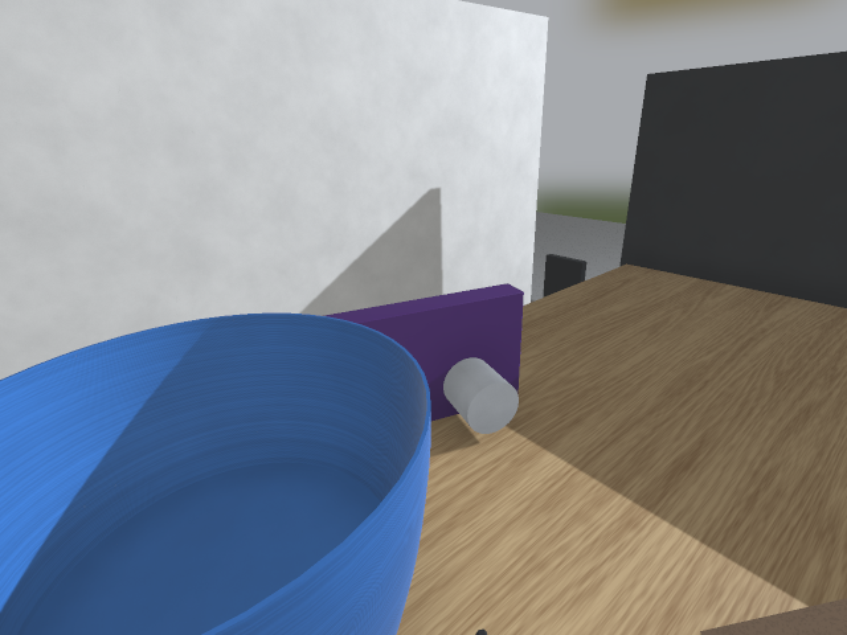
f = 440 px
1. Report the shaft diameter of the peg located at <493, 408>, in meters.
Around 0.047 m.
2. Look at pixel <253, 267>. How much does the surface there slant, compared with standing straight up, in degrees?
Around 0°.
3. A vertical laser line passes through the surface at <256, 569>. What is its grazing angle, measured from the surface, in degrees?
Around 90°.
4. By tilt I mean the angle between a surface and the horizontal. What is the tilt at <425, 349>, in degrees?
Around 90°.
